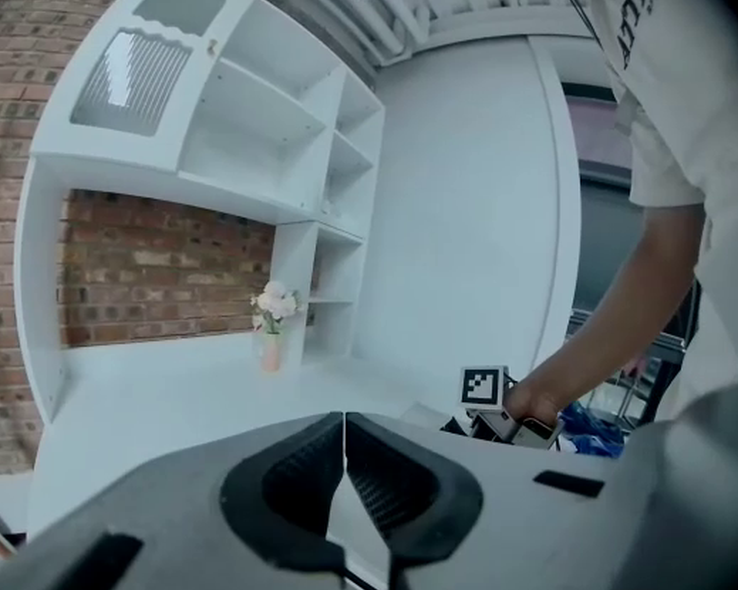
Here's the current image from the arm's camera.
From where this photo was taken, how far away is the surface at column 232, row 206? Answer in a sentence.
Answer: In camera coordinates, the surface at column 232, row 206 has a depth of 52.8 centimeters.
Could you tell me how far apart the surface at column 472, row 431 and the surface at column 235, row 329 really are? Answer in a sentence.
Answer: A straight line from the surface at column 472, row 431 to the surface at column 235, row 329 would be 84.5 centimeters long.
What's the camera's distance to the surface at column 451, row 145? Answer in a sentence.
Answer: The surface at column 451, row 145 lies at roughly 99.5 centimeters from the camera.
